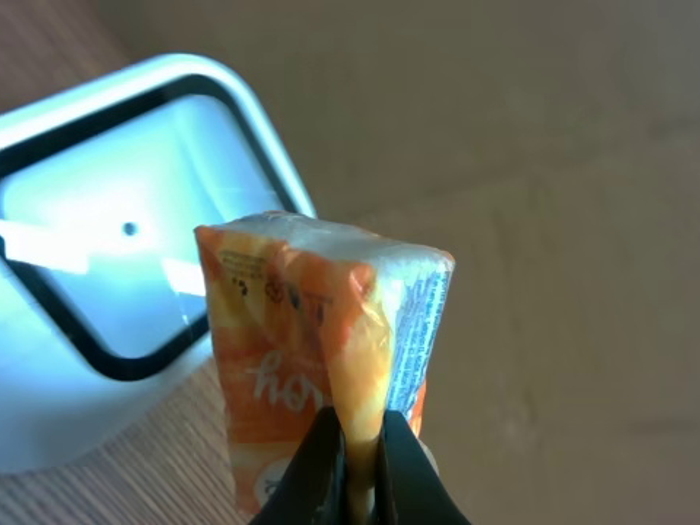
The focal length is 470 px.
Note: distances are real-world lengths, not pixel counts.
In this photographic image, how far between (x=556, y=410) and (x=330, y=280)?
0.207m

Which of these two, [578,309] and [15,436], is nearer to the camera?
[15,436]

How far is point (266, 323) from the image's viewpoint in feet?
0.307

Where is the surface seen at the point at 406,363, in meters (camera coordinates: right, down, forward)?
(0.011, 0.020, 0.091)

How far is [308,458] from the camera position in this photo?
72 mm

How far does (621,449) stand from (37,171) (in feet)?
0.890

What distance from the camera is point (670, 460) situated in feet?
0.730

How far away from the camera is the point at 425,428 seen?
11.42 inches

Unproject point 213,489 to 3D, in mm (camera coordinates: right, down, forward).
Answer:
(-64, 107, 225)

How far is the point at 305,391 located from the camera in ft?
0.305

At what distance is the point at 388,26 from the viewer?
0.184 metres

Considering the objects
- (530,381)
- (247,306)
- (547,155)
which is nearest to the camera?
(247,306)

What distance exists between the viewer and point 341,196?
0.233 meters

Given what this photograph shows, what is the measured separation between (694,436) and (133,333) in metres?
0.241

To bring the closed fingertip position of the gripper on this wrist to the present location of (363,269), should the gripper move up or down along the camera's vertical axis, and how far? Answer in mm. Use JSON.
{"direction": "up", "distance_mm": 33}

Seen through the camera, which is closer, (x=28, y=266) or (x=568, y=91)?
(x=28, y=266)

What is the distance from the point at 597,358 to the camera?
21.3cm

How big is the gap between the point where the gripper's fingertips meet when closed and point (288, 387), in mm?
19

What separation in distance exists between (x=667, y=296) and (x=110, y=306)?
202mm

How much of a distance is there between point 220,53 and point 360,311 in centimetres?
19.2

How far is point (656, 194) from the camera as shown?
0.553 feet

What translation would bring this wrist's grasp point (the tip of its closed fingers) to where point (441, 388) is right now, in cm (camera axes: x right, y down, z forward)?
(4.8, 3.8, 17.3)

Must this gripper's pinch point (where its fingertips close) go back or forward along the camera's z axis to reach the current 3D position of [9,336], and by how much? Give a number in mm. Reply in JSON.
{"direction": "forward", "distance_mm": 31}

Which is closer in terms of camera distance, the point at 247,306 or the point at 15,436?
the point at 247,306

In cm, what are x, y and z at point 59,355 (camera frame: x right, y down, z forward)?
(-7.8, 2.5, 13.1)

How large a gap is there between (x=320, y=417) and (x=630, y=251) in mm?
155

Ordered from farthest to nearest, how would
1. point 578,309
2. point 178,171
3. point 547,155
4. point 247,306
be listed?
point 578,309 > point 547,155 > point 178,171 > point 247,306
